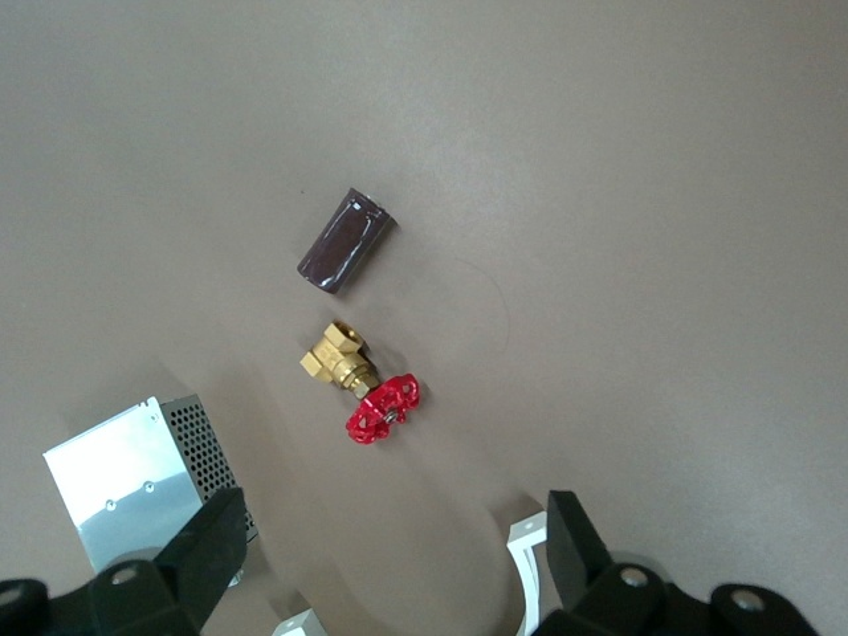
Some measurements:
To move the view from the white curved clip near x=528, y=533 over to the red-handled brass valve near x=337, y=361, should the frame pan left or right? left
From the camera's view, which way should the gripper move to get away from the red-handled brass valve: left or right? right
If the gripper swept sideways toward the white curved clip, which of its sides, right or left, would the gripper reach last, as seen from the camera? right
